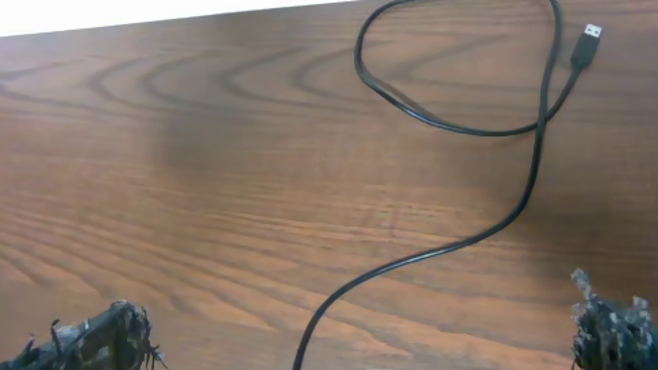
Pixel (172, 174) is how far from the camera (centimetres)? No need to be exact.

45cm

Which one is more in the foreground, pixel (499, 176) or pixel (234, 153)?

pixel (499, 176)

What's the distance from my viewpoint to pixel (539, 182) (centimetres)? No need to be exact.

32cm

Is it pixel (277, 147) or pixel (116, 100) that's closer to the camera?

pixel (277, 147)

how far is pixel (539, 182) from pixel (172, 174) in real life
Answer in centimetres. No need to be exact.

34cm

